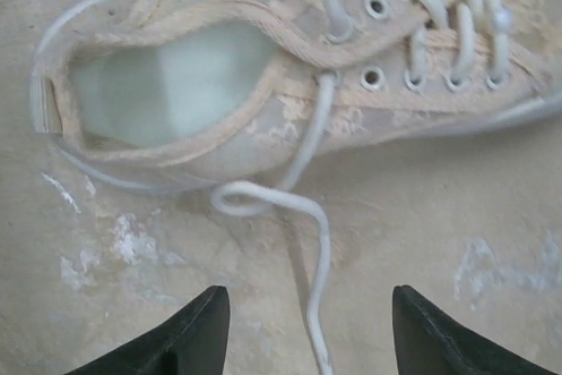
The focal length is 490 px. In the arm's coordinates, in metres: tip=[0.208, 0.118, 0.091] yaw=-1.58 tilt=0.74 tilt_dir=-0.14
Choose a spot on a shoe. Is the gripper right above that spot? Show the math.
Shoe: pixel (223, 70)
Where the gripper would land: (289, 246)
Gap right in the image: about -0.025 m
Gap up in the image: about 0.068 m
Image right, in the arm's axes = (cos(yaw), sin(yaw)) = (cos(-1.58), sin(-1.58)) = (-0.009, -1.000)
Image up, in the arm's axes = (-sin(yaw), cos(yaw)) = (1.000, -0.009)
Move = gap right * image right + gap up * image up = -0.025 * (-0.009, -1.000) + 0.068 * (1.000, -0.009) = (0.068, 0.024) m
Target = tip + move = (0.208, 0.118) + (0.068, 0.024) = (0.276, 0.142) m
Distance to move = sqrt(0.068^2 + 0.024^2) = 0.072 m
Lined up (within 0.02 m)? 0.072 >= 0.02, so no
